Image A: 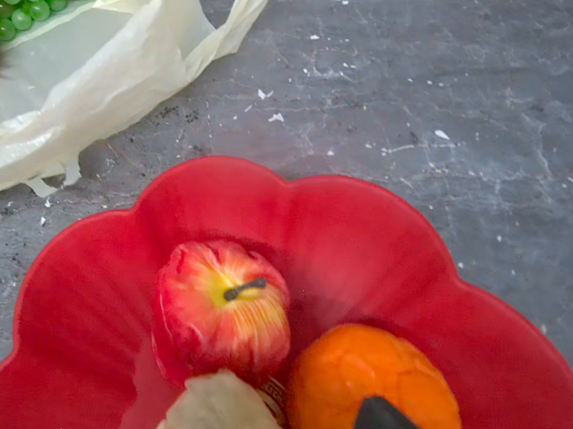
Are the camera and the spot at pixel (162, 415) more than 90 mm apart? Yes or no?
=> yes
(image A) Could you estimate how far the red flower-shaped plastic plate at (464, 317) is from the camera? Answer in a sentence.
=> The red flower-shaped plastic plate at (464, 317) is at a depth of 233 mm.
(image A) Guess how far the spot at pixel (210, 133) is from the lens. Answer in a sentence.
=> Seen from the camera, the spot at pixel (210, 133) lies at a depth of 313 mm.
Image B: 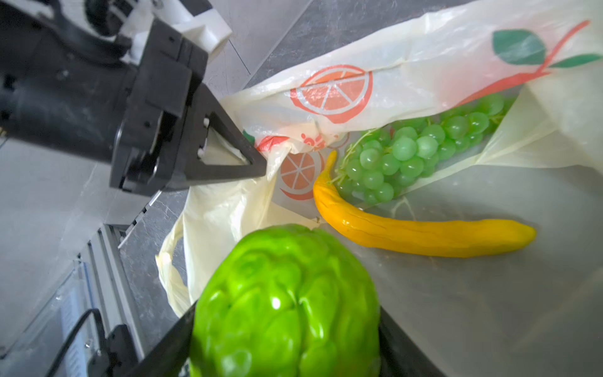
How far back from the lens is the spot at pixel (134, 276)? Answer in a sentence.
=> The estimated depth of the spot at pixel (134, 276) from the camera is 343 mm.
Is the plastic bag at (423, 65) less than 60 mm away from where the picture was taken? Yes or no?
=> no
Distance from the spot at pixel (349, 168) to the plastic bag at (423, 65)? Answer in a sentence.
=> The spot at pixel (349, 168) lies at a distance from the plastic bag at (423, 65) of about 95 mm.
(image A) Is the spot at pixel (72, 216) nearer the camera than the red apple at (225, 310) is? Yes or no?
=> no
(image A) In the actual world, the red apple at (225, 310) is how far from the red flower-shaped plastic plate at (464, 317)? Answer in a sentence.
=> The straight-line distance between the red apple at (225, 310) and the red flower-shaped plastic plate at (464, 317) is 113 mm.
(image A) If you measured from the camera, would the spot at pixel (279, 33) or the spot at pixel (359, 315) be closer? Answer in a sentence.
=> When the spot at pixel (279, 33) and the spot at pixel (359, 315) are compared by distance to the camera, the closer is the spot at pixel (359, 315).
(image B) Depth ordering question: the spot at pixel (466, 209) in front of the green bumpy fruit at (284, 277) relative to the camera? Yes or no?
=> no
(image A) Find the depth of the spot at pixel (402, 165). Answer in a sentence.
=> The range from the camera to the spot at pixel (402, 165) is 322 mm.
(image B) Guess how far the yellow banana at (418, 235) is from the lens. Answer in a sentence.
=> The depth at the yellow banana at (418, 235) is 176 mm.
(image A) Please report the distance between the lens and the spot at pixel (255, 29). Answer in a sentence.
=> In camera coordinates, the spot at pixel (255, 29) has a depth of 370 mm.
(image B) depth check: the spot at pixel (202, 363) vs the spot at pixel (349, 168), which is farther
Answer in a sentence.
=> Comparing how far the spot at pixel (202, 363) and the spot at pixel (349, 168) are from the camera, the farther is the spot at pixel (349, 168).
